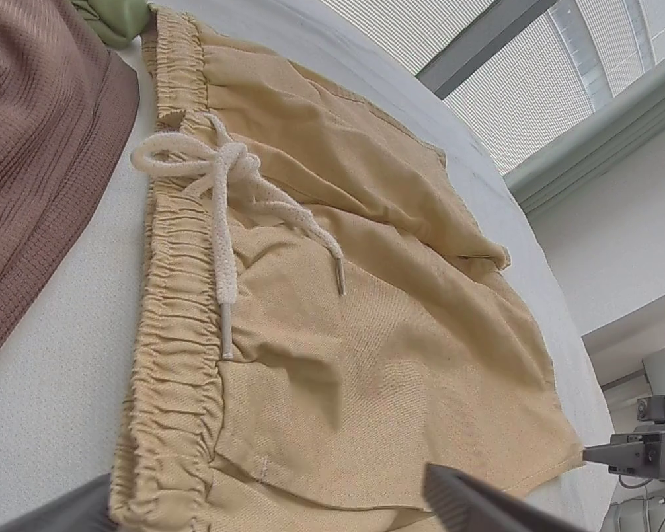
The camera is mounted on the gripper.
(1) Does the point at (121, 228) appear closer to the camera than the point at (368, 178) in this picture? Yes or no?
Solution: Yes.
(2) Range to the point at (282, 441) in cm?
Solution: 11.7 cm.
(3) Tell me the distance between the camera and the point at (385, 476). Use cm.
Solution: 14.8 cm.
